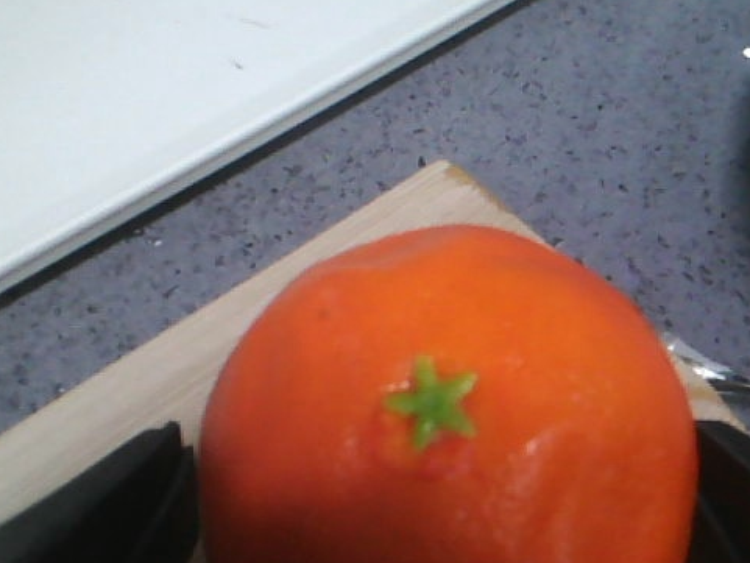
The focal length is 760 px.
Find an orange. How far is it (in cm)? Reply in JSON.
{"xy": [449, 459], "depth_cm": 7.8}
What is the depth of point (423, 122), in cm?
20.7
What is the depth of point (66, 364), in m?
0.162
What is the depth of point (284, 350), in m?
0.089
